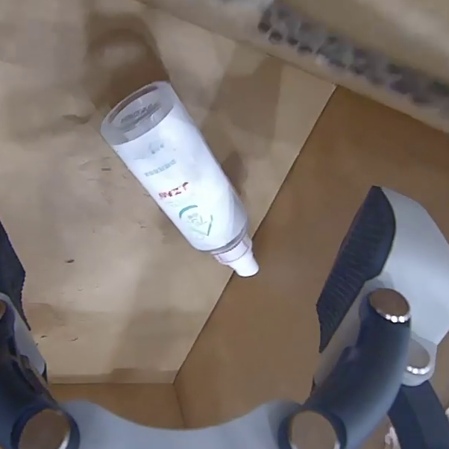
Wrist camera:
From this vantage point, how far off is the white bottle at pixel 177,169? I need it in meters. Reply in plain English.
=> Along the camera's viewing axis, the white bottle at pixel 177,169 is 0.174m out.
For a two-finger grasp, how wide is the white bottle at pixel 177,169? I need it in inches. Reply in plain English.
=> Width-wise, the white bottle at pixel 177,169 comes in at 1.5in.
